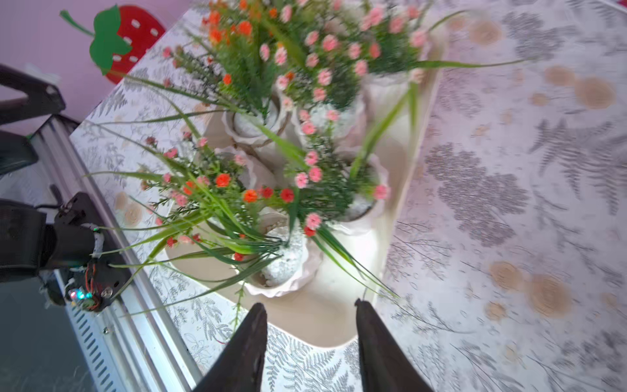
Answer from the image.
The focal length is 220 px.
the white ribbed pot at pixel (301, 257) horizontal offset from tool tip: Left 0.4in.
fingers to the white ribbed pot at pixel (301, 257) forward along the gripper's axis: 4.2in.
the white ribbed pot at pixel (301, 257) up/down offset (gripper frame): Down 2.5in.
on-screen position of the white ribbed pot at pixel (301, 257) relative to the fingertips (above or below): Above.
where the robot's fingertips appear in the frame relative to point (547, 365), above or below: Above.
